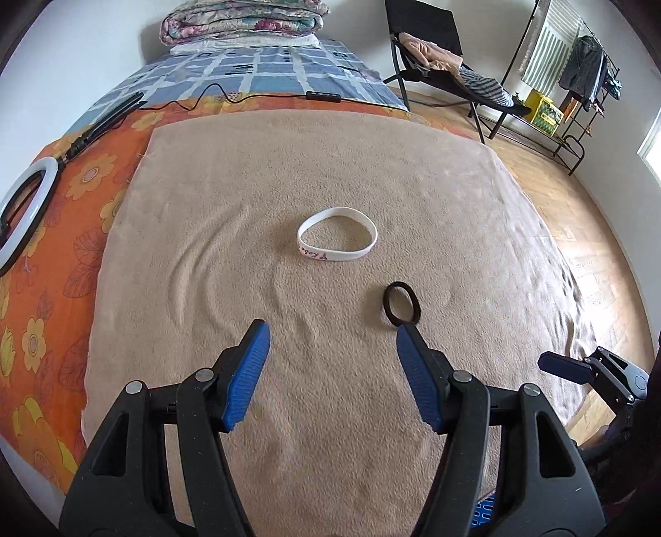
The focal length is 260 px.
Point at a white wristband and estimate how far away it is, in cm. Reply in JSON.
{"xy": [308, 250], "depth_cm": 20.8}
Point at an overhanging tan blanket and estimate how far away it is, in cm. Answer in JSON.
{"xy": [331, 452], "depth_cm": 13.6}
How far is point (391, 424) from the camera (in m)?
0.152
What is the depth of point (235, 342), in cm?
16.5
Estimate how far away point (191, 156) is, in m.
0.258
